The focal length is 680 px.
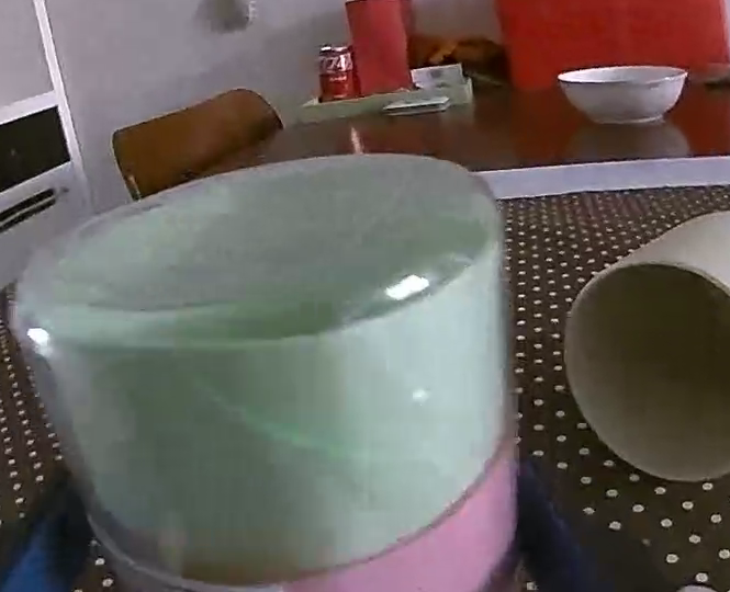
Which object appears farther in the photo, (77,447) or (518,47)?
(518,47)

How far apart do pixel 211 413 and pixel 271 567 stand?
0.069ft

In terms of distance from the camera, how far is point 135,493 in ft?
0.238

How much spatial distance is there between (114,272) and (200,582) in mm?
40

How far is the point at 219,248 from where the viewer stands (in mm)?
81

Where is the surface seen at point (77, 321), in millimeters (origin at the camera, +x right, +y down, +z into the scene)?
(-31, 3, 69)

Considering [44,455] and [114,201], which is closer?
[44,455]

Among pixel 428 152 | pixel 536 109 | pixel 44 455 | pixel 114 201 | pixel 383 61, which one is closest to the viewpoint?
pixel 44 455

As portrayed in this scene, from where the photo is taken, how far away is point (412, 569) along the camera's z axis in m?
0.078

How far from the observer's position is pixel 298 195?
9.7cm

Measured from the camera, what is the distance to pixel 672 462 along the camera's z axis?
215mm

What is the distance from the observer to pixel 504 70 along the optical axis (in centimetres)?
119.5

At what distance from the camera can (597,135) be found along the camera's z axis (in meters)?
0.727

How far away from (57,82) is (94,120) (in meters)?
0.145

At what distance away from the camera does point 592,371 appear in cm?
23.4

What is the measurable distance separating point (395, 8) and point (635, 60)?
45.6 cm

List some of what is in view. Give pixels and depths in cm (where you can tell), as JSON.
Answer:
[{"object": "tipped cream cup", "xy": [695, 363], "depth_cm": 23.4}, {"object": "clear cup", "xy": [289, 494]}]

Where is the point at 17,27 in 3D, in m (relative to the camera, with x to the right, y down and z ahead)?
(-0.887, -0.702, 1.483)
